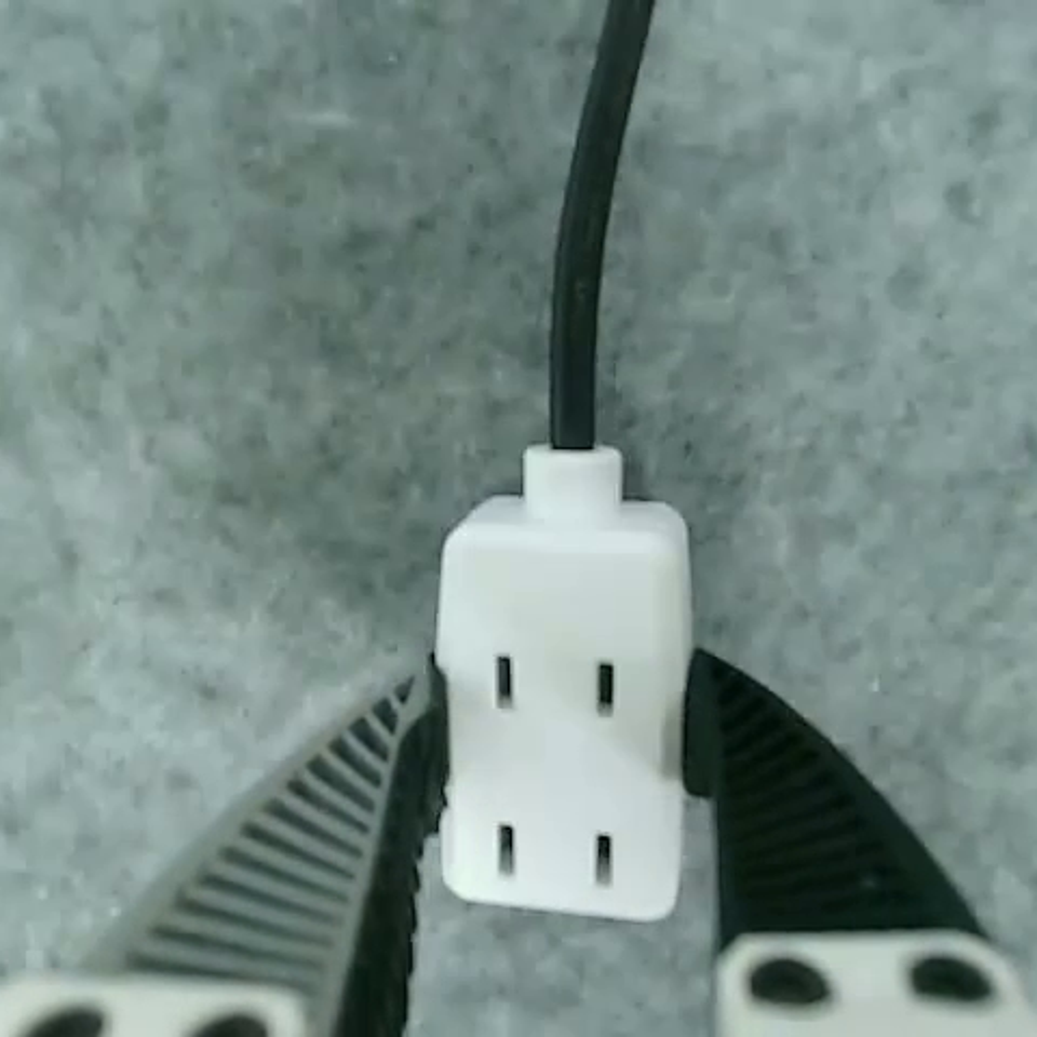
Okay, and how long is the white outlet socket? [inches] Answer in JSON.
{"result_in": 2.2}
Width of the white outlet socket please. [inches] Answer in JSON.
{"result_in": 1.1}
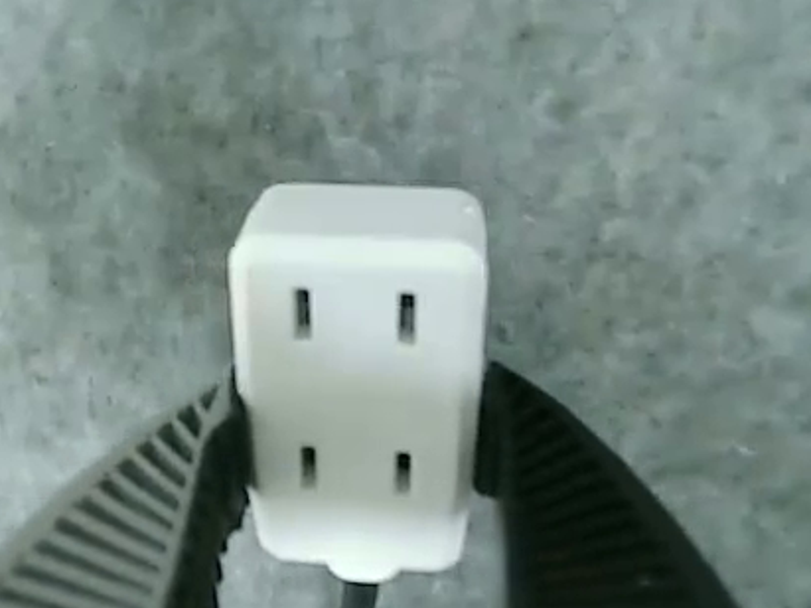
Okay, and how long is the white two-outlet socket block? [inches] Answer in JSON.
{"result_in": 2.2}
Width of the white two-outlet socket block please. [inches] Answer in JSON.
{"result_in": 1.2}
